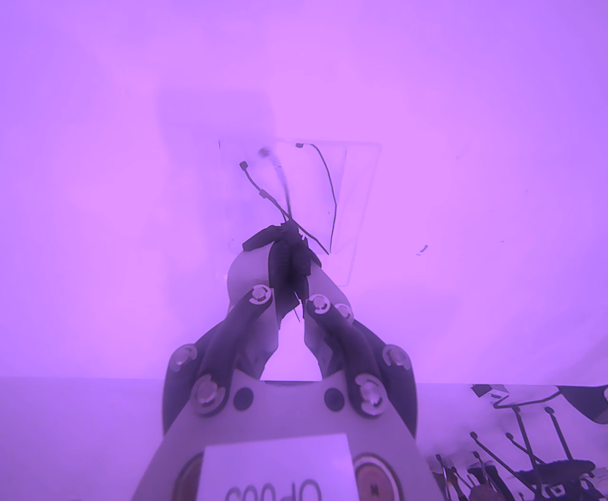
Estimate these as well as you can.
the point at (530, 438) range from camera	221 cm
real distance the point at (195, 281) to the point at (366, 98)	19 cm
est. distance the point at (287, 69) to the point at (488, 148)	15 cm
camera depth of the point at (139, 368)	24 cm
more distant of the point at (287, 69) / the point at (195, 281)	The point at (195, 281)
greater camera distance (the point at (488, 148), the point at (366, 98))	The point at (488, 148)
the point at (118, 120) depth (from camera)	13 cm
